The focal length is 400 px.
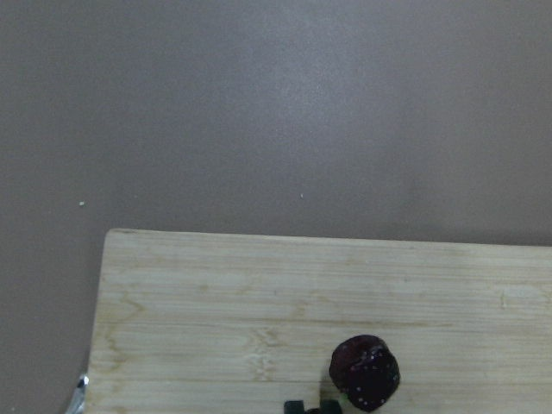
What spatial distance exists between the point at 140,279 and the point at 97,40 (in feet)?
0.46

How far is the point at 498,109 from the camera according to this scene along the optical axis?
0.24 m

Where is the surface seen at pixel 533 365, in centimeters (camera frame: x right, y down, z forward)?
(11.8, 7.4, 18.3)

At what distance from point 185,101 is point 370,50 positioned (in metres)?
0.11

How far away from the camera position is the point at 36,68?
0.709 feet

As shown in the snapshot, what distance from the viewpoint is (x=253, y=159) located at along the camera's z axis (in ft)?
0.70

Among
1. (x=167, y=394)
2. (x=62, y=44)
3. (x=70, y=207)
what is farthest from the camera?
(x=62, y=44)

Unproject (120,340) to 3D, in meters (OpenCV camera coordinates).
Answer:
(-0.067, 0.057, 0.170)

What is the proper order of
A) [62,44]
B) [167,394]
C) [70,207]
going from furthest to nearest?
[62,44] → [70,207] → [167,394]

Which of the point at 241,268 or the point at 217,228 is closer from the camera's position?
the point at 241,268

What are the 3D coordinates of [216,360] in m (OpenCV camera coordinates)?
(-0.026, 0.067, 0.171)

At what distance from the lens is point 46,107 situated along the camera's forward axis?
0.692 ft

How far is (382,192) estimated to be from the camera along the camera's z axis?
21.7cm

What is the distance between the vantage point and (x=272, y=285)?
181 millimetres

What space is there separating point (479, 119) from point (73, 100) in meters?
0.23

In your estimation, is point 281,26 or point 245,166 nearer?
point 245,166

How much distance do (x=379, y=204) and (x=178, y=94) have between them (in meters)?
0.13

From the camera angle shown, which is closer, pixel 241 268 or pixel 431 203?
pixel 241 268

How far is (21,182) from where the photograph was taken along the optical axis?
0.655ft

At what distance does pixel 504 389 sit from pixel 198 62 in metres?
0.23

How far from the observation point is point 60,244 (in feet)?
0.64

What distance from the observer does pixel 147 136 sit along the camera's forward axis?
0.21m

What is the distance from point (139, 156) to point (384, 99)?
0.463ft
